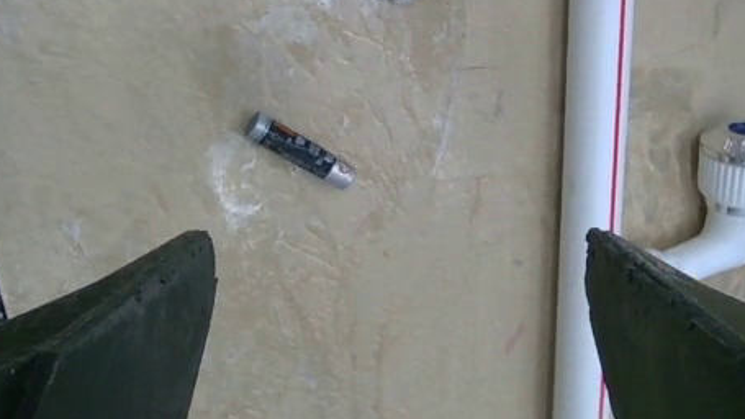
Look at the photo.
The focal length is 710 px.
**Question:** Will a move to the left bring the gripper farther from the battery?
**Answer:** Nope.

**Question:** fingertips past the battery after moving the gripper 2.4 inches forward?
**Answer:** Nope.

